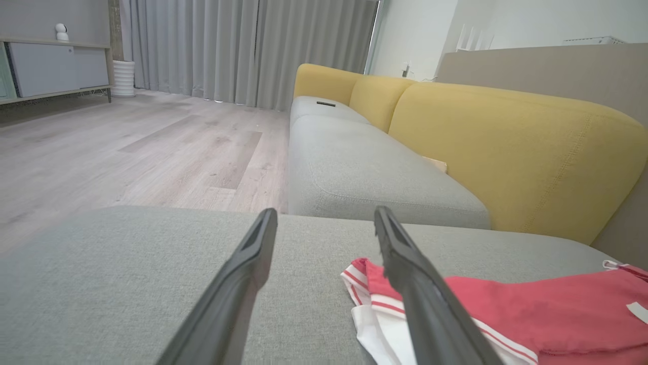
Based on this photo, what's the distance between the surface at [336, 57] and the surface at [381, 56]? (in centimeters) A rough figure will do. Approximately 77 cm.
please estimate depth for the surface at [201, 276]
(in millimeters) Approximately 264 mm.
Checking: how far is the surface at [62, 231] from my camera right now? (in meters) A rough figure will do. Approximately 0.30 m.
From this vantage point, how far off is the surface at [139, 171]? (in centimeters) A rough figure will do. Approximately 122 cm.
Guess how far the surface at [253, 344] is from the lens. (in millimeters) Approximately 206 mm.
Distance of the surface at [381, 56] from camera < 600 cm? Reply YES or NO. YES.
